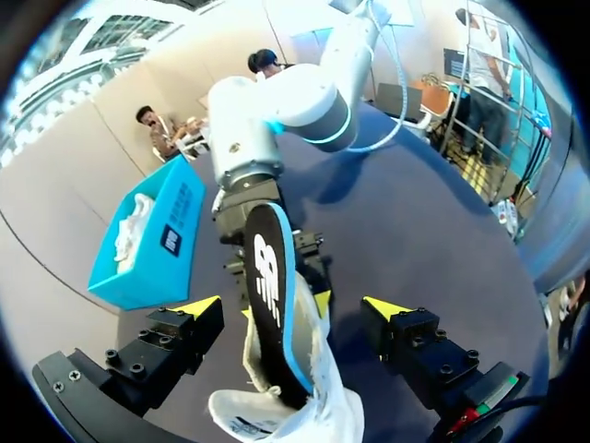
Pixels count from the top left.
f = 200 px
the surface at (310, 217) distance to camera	367mm.
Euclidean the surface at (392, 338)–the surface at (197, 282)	379mm.
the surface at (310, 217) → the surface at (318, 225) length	27mm.
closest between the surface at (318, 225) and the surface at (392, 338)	The surface at (392, 338).
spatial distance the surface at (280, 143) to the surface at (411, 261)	509mm.
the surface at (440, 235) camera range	258mm.
